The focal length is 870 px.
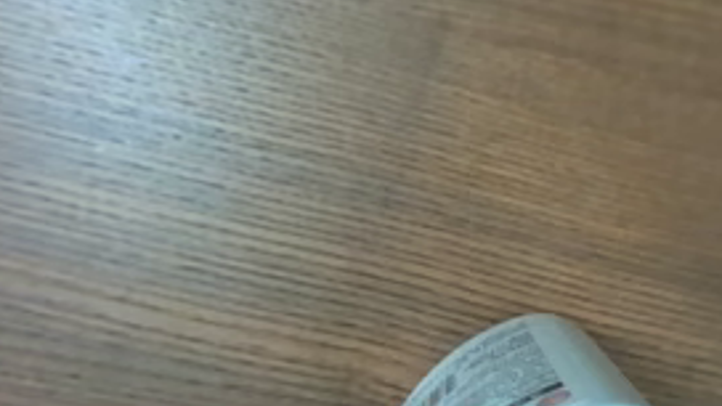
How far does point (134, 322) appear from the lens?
0.24m

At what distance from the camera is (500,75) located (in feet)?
0.74

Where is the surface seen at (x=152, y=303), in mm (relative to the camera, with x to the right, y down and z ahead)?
(-51, 26, 237)

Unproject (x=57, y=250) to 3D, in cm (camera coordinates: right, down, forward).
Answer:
(-7.4, 1.2, 23.9)

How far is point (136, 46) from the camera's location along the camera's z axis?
0.23 metres

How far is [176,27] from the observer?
0.23m

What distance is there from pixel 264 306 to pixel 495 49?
9.0 cm

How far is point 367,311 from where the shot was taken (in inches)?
9.10

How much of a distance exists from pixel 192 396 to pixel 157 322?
0.069 feet

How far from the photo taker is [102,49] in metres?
0.23

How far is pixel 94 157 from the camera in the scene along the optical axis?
237 millimetres

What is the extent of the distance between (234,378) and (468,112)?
92 millimetres

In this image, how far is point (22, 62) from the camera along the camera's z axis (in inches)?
9.35

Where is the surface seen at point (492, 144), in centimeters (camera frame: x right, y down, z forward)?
(3.5, -1.5, 22.6)

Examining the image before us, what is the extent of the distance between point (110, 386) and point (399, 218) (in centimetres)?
8.5

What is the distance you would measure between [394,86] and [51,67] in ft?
0.28

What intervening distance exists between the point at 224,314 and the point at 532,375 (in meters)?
0.10

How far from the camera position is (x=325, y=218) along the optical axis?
231mm
